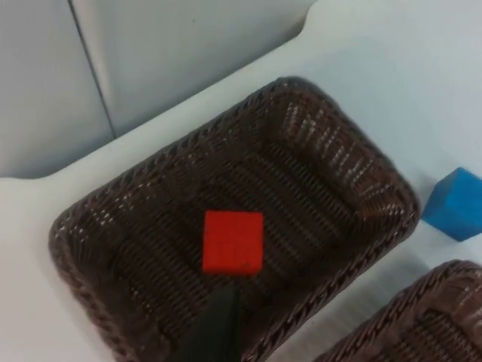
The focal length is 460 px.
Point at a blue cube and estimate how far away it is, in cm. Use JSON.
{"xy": [453, 210], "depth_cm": 44.3}
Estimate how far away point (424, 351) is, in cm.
42.7
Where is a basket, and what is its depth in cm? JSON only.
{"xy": [283, 156], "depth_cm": 47.9}
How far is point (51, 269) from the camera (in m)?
0.431
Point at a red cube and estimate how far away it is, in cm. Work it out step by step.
Pixel: (233, 233)
Endpoints: (232, 273), (234, 212)
Size in pixels = √((234 − 232)² + (273 − 212)²) = 61 px
Physical size ≈ 5.3 cm
Distance = focal length × physical size / size in pixels = 460 × 5.3 / 61 = 40.0 cm
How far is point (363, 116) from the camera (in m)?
0.526
